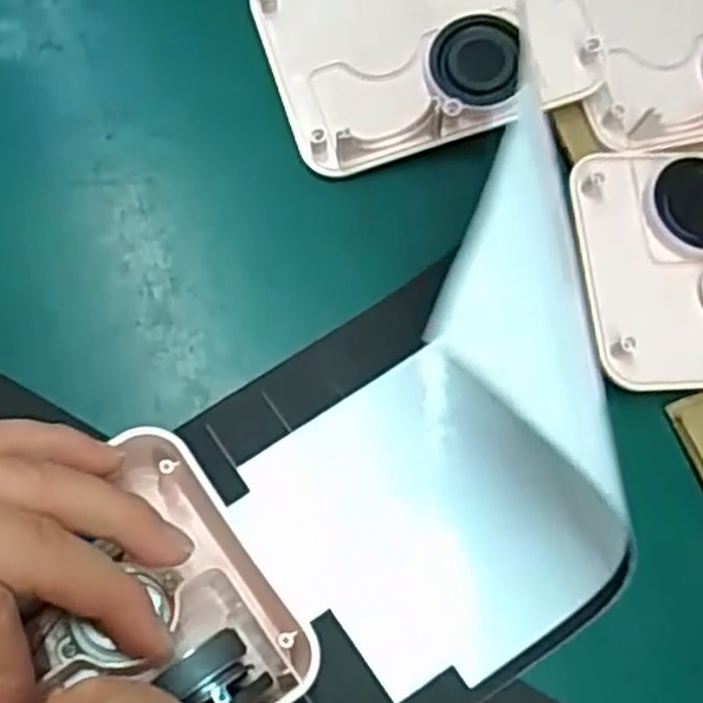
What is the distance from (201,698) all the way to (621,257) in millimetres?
227

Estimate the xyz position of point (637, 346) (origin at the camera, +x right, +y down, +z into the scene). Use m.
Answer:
(0.106, -0.001, 0.336)

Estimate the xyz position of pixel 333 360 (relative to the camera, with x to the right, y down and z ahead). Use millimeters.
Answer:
(-7, 4, 334)

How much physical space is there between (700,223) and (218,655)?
247mm

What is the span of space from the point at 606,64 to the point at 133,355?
226mm

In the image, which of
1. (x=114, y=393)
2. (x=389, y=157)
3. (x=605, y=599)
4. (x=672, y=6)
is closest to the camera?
(x=605, y=599)

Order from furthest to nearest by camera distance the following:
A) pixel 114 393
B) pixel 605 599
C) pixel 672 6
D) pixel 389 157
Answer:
pixel 672 6, pixel 389 157, pixel 114 393, pixel 605 599

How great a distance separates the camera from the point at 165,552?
0.251 meters

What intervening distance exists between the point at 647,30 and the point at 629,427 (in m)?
0.173

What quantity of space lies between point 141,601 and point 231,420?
9.6 centimetres

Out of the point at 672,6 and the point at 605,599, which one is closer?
the point at 605,599

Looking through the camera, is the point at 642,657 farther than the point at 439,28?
No

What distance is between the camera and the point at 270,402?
325 mm

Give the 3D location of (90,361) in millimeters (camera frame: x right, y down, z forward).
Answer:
(-98, 4, 323)

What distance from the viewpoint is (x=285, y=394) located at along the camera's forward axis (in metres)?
0.327

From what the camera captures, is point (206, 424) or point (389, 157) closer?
point (206, 424)

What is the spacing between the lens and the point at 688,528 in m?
0.328

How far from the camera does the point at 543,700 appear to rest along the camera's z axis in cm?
29.9

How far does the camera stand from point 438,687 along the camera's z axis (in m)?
0.297

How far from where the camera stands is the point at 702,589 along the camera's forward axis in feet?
1.052

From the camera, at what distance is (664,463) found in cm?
33.3

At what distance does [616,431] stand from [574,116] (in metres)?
0.128

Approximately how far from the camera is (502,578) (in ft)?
1.031
